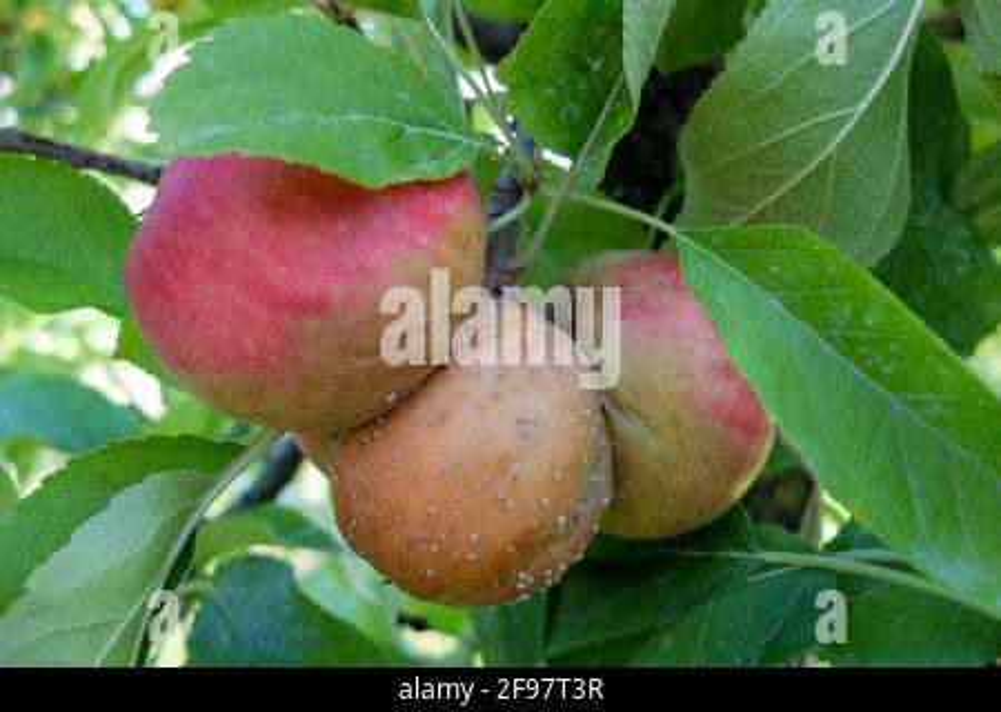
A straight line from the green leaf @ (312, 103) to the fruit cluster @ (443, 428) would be eight centimetres long.
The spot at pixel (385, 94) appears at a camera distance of forty-seven centimetres.
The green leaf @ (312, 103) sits forty-five centimetres from the camera.
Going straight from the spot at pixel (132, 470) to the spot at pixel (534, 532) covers eleven centimetres.
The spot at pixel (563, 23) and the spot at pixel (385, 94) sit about five centimetres from each other.
